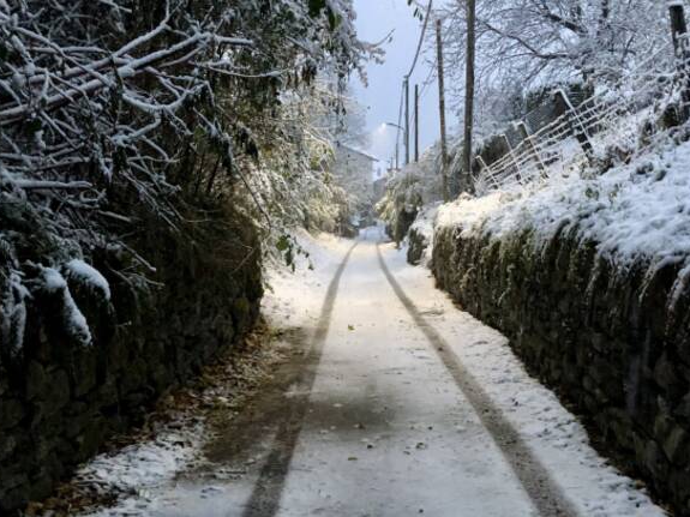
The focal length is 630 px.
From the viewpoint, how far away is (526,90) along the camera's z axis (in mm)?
20773

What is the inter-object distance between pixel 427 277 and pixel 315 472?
44.2 feet

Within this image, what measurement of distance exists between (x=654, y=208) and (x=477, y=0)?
17.8 m

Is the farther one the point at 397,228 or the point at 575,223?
the point at 397,228

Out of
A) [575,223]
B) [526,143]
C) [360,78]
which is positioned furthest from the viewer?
[526,143]

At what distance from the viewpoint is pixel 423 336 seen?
377 inches

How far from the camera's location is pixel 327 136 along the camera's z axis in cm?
1743

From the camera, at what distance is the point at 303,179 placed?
13.7m

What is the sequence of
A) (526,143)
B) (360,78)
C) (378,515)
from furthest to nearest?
(526,143), (360,78), (378,515)

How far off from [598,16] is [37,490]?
1899cm

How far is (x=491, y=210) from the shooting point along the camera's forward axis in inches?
452

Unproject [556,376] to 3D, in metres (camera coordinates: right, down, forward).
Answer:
(2.14, 1.19, 6.37)

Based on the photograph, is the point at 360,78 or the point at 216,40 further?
the point at 360,78

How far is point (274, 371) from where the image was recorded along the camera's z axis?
25.3 feet

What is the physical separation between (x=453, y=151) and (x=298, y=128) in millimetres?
17799

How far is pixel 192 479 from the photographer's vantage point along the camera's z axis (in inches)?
179

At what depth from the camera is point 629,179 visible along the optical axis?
5.92 m

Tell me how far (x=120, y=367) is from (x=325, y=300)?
9.07 meters

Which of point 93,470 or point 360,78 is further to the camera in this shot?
point 360,78

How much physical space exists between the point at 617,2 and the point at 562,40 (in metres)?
1.82

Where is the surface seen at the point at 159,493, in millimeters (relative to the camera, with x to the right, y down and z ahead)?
(-1262, 1596, 4278)

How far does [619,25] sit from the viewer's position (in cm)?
1757

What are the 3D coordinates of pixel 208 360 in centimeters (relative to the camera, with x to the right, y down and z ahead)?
(-163, 121, 750)
